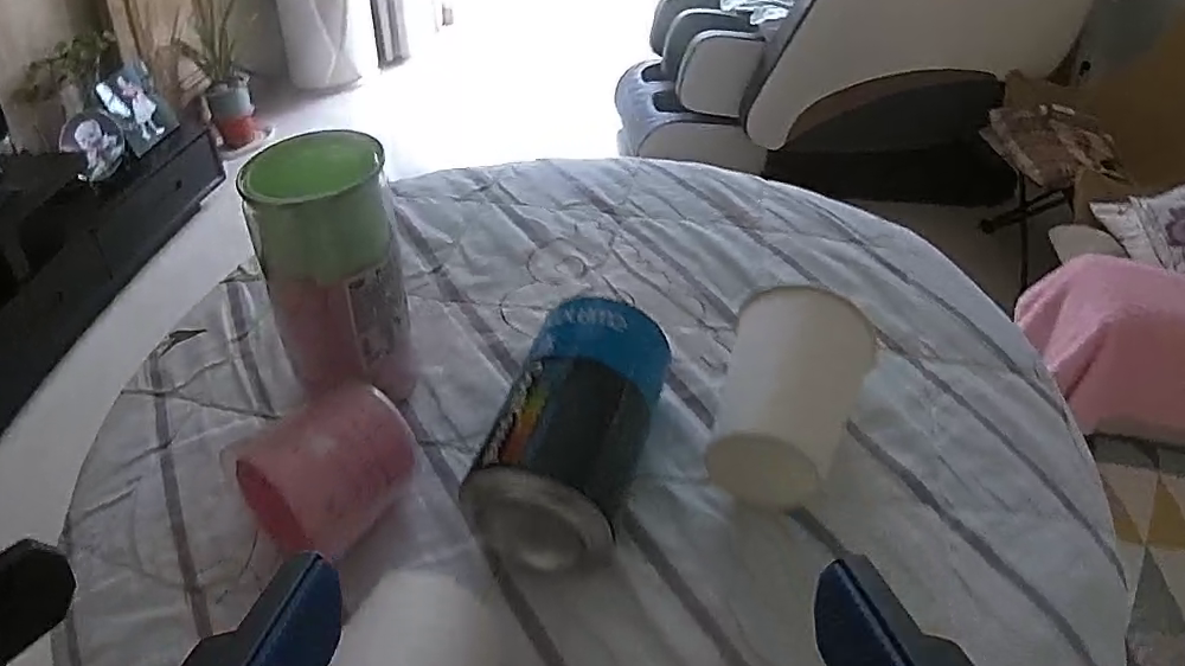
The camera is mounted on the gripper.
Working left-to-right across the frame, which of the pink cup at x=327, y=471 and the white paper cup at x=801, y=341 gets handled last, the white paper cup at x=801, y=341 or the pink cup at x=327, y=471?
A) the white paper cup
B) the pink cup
A
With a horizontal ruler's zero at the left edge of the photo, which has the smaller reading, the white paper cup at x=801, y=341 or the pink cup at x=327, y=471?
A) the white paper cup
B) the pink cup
B
